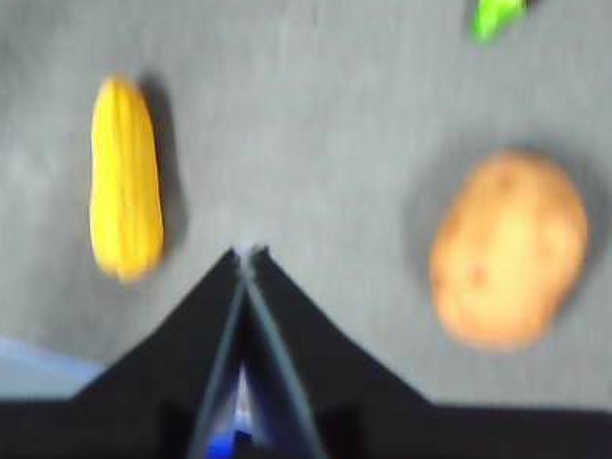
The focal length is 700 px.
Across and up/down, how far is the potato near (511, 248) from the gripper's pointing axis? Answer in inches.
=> Go 4.6 in right and 3.6 in down.
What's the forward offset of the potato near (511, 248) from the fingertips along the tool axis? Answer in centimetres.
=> About 16.0 cm along the axis.
